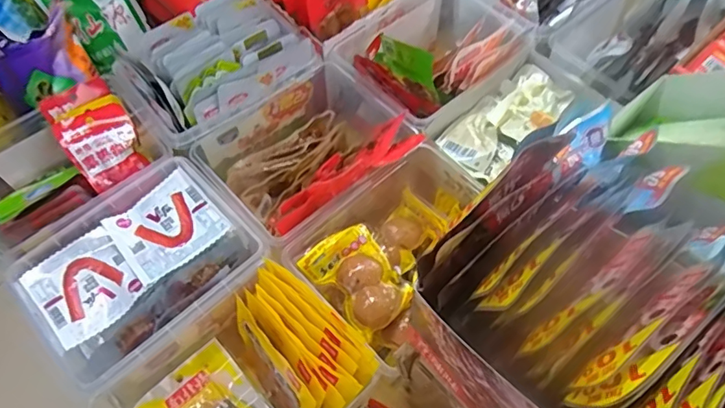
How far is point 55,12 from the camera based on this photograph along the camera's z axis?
1.295 meters

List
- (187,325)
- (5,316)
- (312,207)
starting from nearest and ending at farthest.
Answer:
1. (187,325)
2. (312,207)
3. (5,316)

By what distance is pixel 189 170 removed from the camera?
1.709 ft

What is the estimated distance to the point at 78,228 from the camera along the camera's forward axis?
0.486 m

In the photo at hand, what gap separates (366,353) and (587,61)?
1.452ft

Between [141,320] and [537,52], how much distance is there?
50.9 centimetres

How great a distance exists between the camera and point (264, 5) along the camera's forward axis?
603 mm

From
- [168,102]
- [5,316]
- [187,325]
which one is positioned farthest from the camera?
[5,316]

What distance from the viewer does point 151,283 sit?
17.96 inches

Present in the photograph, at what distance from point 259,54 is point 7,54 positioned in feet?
3.630

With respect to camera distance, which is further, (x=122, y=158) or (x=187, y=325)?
(x=122, y=158)

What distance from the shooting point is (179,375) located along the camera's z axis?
1.503 feet

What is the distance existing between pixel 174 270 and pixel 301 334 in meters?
0.146

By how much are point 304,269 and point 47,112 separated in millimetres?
345

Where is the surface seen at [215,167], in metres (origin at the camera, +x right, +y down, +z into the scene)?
(-0.175, -0.043, 0.604)

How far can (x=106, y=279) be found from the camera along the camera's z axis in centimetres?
46.6

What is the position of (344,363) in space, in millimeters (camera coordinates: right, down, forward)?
(-15, 128, 399)

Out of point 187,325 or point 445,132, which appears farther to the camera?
point 445,132

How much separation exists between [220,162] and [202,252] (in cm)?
15.8

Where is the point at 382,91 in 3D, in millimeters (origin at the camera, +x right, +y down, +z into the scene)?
(22, -122, 565)

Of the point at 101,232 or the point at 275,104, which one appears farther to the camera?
the point at 275,104

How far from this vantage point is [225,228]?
488 millimetres

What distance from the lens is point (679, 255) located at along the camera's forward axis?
0.258 meters
